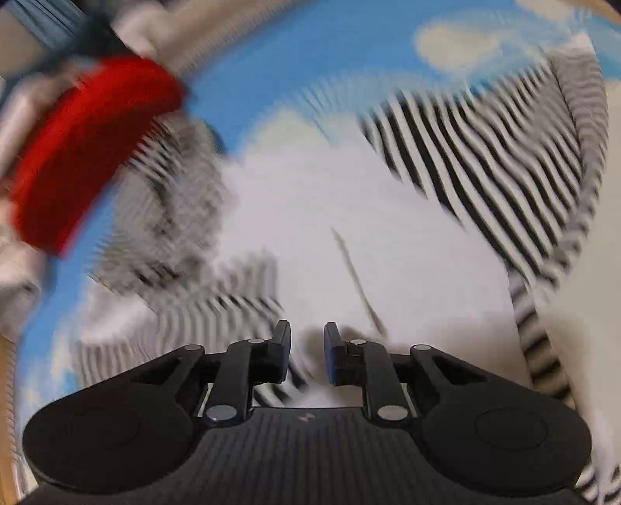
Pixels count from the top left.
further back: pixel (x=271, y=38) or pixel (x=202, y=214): pixel (x=271, y=38)
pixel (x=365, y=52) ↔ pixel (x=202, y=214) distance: 33.5 cm
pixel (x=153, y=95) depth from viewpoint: 53.1 cm
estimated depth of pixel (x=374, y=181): 24.2 cm
